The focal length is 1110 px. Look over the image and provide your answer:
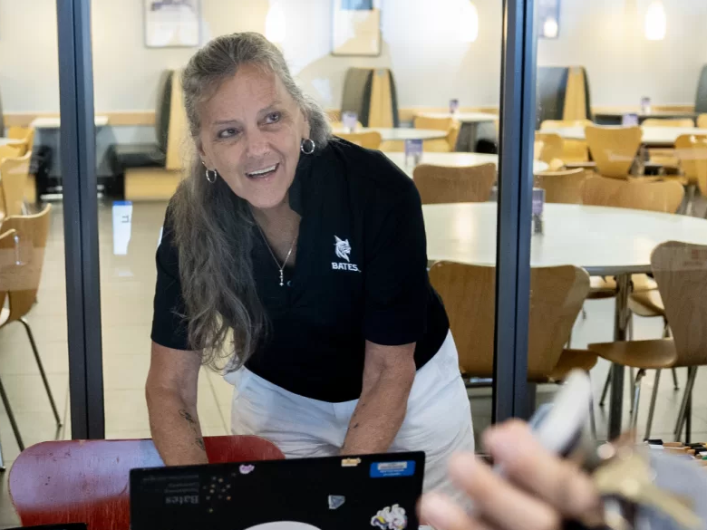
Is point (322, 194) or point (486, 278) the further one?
point (486, 278)

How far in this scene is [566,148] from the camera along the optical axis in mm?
4123

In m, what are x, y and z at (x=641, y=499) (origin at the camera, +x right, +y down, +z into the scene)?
(0.17, 0.14, 0.68)

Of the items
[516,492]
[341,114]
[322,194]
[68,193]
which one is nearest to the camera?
[516,492]

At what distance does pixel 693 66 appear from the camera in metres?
4.43

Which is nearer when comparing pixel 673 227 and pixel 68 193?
pixel 68 193

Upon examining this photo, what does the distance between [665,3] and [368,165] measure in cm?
223

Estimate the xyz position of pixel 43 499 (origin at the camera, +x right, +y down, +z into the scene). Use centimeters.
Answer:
(-60, 46, 210)

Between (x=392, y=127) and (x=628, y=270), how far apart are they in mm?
941

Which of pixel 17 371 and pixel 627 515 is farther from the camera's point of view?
pixel 17 371

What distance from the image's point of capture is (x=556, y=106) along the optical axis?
3.89m

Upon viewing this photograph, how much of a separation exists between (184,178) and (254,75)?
0.29 metres

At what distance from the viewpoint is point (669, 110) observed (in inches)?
175

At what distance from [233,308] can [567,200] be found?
2.32 metres

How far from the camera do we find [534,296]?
11.6 feet

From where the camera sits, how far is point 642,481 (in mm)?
682

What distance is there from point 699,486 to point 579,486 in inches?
3.9

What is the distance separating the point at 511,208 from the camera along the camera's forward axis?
3.37 meters

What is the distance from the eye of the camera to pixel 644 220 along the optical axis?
4.36 metres

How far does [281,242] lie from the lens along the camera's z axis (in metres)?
2.43

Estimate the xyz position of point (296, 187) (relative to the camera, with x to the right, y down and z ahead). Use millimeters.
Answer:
(-127, -169, 2435)

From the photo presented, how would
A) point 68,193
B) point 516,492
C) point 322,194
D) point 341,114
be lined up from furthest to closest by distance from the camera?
point 341,114
point 68,193
point 322,194
point 516,492

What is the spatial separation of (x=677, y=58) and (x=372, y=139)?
123cm
